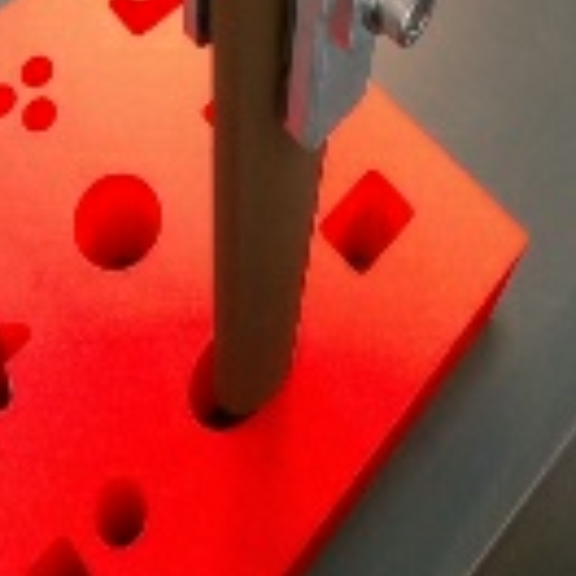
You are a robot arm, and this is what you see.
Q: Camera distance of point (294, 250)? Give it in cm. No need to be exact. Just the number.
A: 18
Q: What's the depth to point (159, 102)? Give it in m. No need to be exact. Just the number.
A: 0.30
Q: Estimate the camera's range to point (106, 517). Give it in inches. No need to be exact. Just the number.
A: 9
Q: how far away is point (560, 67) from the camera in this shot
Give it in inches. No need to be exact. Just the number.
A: 16
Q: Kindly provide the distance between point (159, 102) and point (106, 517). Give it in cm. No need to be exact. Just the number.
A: 14
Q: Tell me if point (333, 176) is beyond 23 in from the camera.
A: Nope.
